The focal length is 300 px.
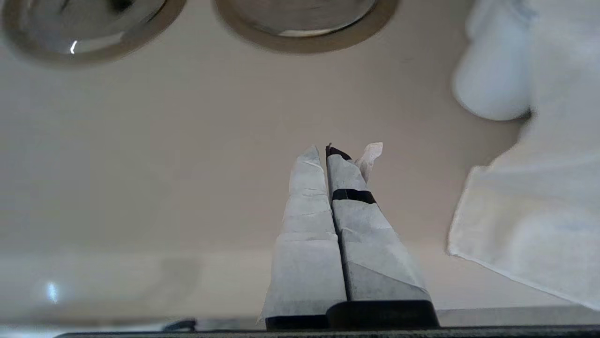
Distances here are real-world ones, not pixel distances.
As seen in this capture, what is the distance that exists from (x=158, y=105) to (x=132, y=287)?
229mm

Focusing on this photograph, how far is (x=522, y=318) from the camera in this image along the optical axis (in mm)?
277

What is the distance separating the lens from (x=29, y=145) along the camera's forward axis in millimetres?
390

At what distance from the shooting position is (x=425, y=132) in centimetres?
36.7

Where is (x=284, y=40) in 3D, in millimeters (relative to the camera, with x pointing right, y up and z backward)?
(-25, 189, -442)

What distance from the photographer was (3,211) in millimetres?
352

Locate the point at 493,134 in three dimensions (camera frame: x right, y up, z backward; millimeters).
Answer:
(231, 42, -361)

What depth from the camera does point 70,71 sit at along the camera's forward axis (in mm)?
440

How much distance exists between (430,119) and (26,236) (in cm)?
49.4

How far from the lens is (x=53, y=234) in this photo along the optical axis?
0.341 metres

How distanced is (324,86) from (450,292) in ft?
0.925

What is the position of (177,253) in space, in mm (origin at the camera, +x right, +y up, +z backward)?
(-137, -92, -331)

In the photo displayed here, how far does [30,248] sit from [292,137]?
32.5 centimetres

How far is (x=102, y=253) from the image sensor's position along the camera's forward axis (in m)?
0.330

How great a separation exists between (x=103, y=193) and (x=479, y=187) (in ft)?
1.423

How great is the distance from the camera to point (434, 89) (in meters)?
0.390

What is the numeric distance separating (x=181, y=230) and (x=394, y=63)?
347 mm

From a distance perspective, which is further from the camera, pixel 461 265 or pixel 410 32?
pixel 410 32

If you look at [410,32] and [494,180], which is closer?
[494,180]

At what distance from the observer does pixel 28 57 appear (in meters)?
0.456
